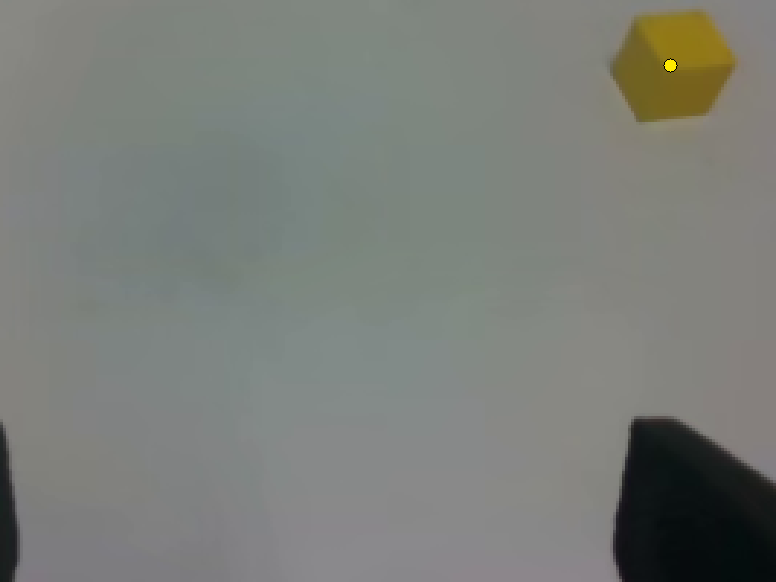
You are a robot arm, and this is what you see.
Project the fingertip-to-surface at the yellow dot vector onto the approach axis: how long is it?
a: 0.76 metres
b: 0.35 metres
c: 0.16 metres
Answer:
b
